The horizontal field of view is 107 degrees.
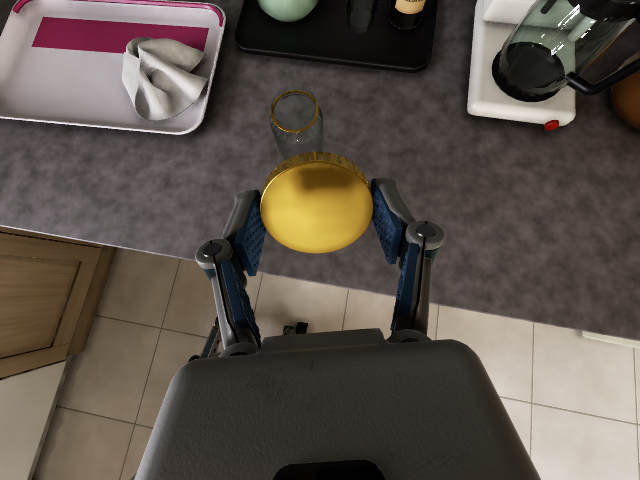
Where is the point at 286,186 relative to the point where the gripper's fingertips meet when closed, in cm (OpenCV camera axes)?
(-1.6, -1.2, -1.4)

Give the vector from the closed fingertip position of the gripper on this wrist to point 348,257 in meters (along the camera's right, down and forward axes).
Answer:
(0.046, 0.043, 0.237)

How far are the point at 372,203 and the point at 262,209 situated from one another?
6.0cm

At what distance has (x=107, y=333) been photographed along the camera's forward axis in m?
1.255

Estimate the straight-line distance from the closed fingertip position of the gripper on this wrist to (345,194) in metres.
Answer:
0.019

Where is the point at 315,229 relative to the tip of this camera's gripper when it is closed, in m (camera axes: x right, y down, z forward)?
(-0.001, 0.009, 0.007)

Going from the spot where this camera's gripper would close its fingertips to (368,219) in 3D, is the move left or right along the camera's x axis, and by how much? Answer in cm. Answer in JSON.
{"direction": "right", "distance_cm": 3.0}

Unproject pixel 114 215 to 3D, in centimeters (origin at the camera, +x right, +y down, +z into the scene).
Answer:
(-34.2, -4.1, 39.9)

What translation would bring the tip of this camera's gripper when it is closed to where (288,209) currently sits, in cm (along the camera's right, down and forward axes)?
(-1.6, -0.1, -0.4)

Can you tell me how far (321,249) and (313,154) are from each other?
0.061 m

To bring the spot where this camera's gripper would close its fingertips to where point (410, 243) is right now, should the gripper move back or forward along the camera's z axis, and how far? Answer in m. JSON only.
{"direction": "back", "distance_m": 0.040}

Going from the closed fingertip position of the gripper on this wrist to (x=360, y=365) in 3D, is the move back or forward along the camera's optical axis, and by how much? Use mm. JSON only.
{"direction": "back", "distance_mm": 84}

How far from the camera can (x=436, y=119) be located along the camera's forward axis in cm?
40.9

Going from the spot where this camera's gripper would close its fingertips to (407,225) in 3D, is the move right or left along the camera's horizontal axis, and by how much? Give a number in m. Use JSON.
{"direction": "right", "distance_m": 0.040}

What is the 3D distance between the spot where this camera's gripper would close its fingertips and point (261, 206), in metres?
0.031

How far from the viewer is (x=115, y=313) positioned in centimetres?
127.2

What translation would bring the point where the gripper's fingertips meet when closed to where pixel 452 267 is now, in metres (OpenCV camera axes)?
(0.203, 0.058, 0.229)

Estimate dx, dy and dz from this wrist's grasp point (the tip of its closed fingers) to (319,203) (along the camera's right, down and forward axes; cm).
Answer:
(0.1, -0.4, -0.6)

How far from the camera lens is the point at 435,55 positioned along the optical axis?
0.431 meters
